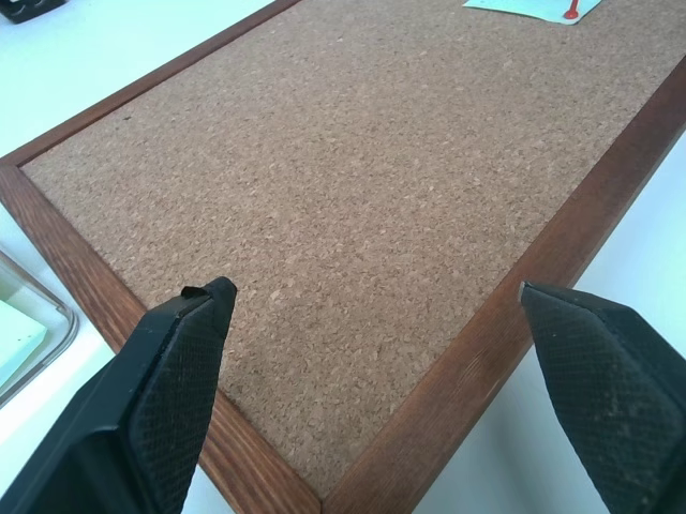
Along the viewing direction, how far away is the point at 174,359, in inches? 2.8 in or so.
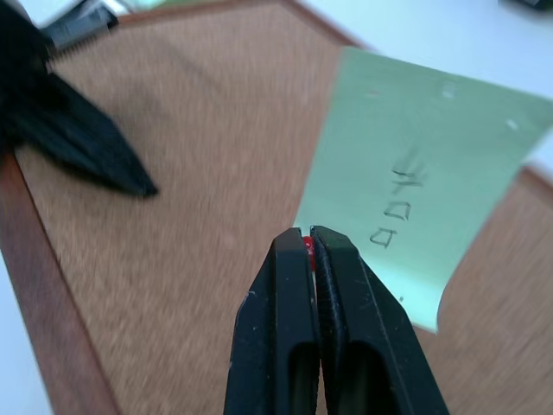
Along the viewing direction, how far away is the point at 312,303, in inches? 2.6 in or so.
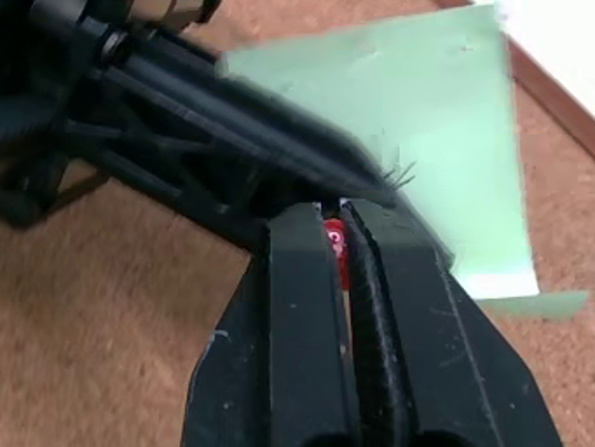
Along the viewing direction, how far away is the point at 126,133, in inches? 4.7 in or so.
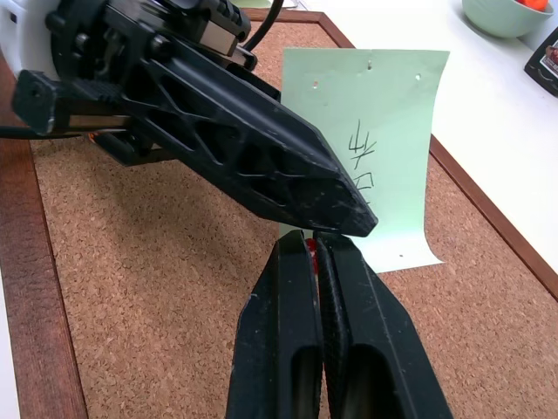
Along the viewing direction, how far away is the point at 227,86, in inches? 3.8 in or so.
